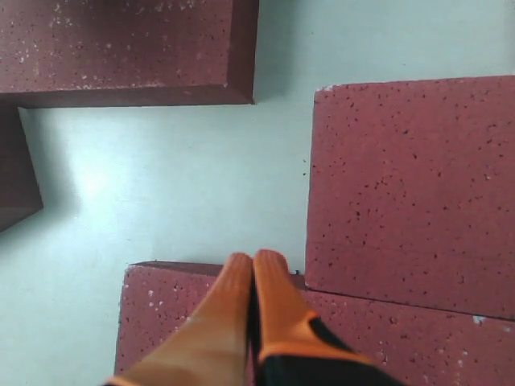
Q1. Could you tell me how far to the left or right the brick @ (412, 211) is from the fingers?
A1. Roughly 8.3 centimeters right.

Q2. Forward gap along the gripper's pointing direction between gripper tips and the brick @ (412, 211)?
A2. 8.6 centimeters or so.

